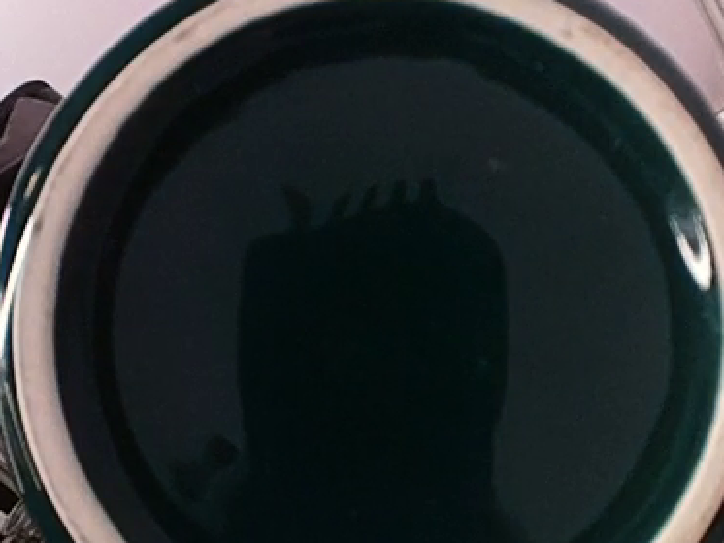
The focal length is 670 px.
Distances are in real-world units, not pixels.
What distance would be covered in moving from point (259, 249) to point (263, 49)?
20 millimetres

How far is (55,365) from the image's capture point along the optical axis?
2.33 inches

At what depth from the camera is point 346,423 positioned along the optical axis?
0.227 feet

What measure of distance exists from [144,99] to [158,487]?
0.126ft

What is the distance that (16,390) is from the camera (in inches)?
2.27

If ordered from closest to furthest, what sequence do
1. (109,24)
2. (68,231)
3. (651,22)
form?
(68,231)
(109,24)
(651,22)

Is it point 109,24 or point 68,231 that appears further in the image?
point 109,24

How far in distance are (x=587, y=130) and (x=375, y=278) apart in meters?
0.027

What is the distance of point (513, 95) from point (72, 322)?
0.163 feet

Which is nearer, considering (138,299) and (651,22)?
(138,299)

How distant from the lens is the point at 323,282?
2.72 inches

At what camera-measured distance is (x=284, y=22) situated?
0.061 metres

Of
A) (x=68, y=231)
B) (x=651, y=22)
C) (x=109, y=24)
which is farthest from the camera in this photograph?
(x=651, y=22)

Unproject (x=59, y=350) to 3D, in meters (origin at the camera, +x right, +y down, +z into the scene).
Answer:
(-0.029, 0.007, 0.060)

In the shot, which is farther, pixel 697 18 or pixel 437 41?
pixel 697 18

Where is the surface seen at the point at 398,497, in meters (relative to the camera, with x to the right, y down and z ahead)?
(0.004, 0.024, 0.068)

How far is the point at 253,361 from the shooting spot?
6.8 cm

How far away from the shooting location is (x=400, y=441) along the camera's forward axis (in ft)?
0.227

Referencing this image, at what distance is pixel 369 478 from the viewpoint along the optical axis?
0.068 m

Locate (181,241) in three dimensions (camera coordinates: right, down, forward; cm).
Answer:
(-1.9, -0.3, 6.7)

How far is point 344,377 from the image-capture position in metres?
0.069
